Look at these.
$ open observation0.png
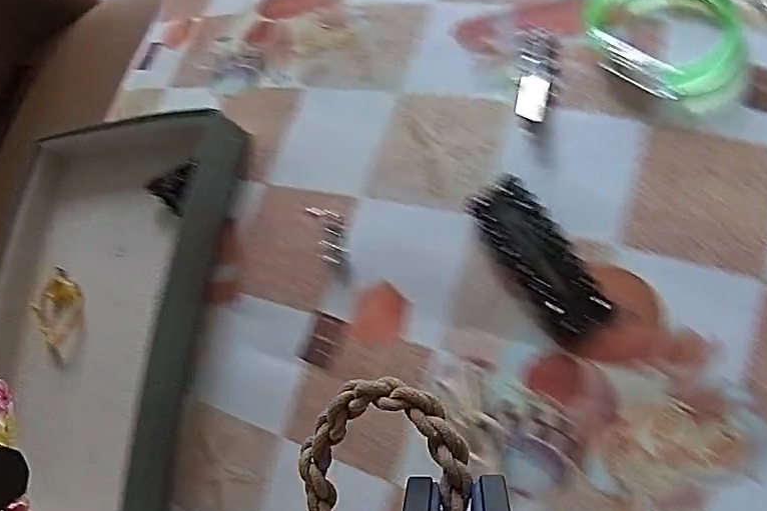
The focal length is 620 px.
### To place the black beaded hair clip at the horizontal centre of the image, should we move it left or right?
left

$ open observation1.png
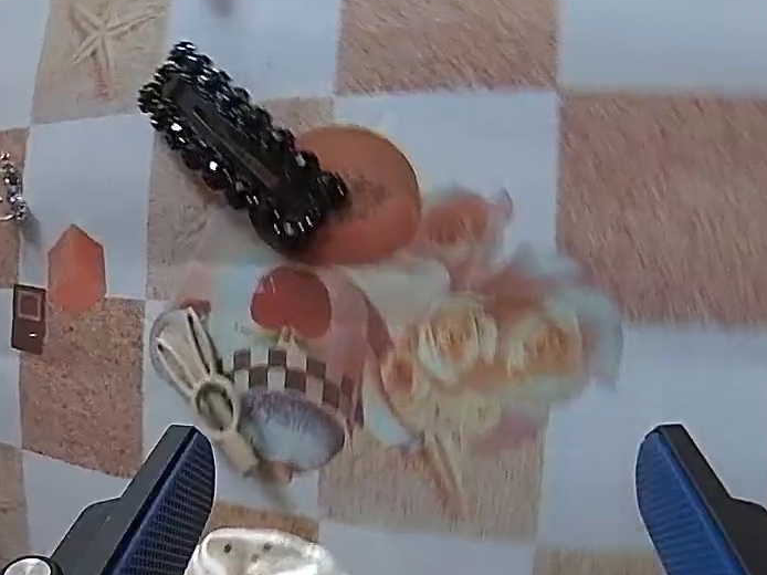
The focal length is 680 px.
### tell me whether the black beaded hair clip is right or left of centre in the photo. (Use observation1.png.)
left

